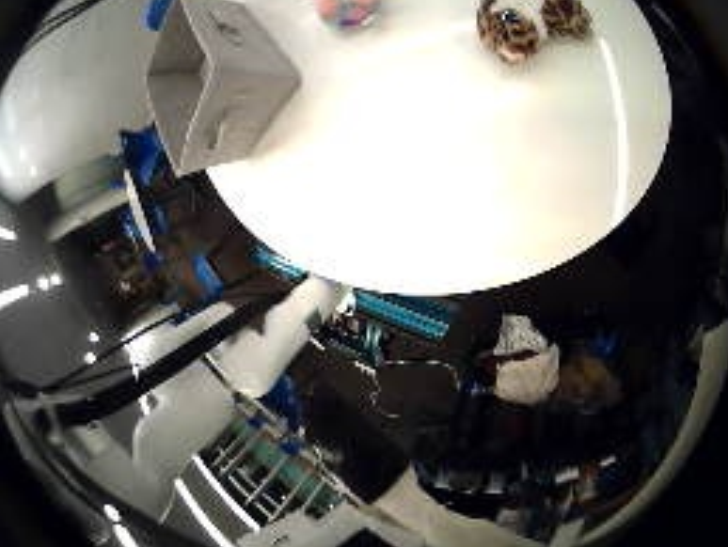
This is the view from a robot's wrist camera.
Find the depth of the point at (387, 260). I need it in meters. roughly 0.367m
Find the depth of the point at (252, 204). I need it in meters. roughly 0.454m
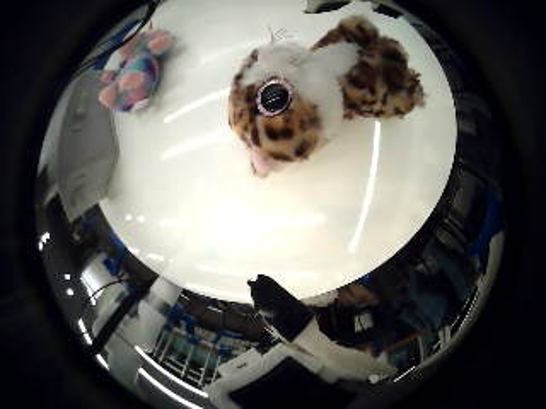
Find the depth of the point at (209, 227). I need it in meters. roughly 0.170m
Find the depth of the point at (212, 188). I need it in meters. roughly 0.144m
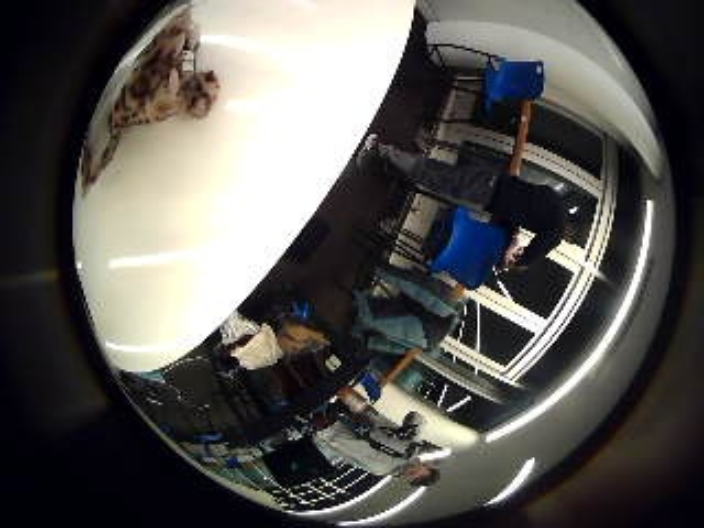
Find the depth of the point at (295, 122). I need it in meters. roughly 0.146m
Find the depth of the point at (311, 284). I need it in meters. roughly 1.348m
